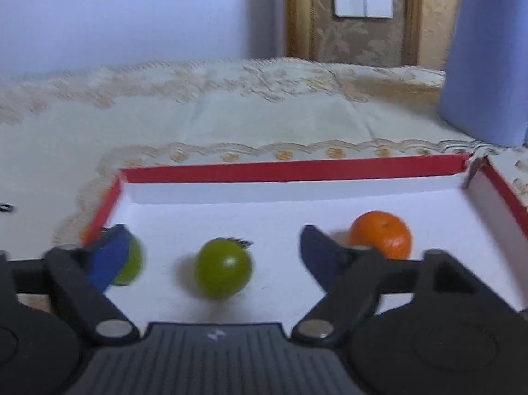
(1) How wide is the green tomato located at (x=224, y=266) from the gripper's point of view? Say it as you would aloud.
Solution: Thirty-three millimetres
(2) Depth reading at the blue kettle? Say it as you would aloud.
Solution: Three hundred millimetres
